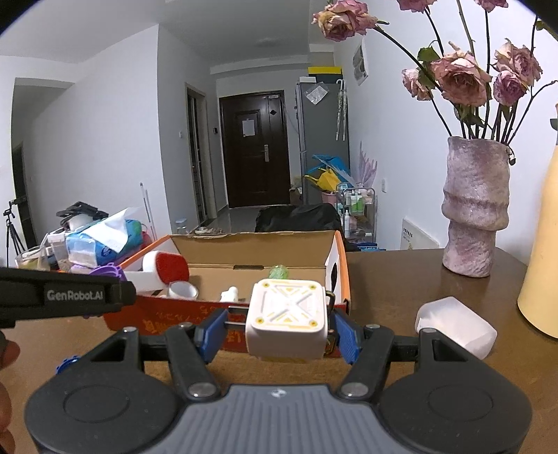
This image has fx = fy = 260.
- Reading this photo left to right like a line of text, which comes first, the white charger or the vase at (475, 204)?
a. the white charger
b. the vase
- a
- A laser rangefinder at the camera fires one pulse that strikes both the white charger and the vase. Does the reflection off the white charger come back later?
a. yes
b. no
- b
- Going left to right through the image, is the white charger the first of the white charger and the vase you would count?
a. yes
b. no
- a
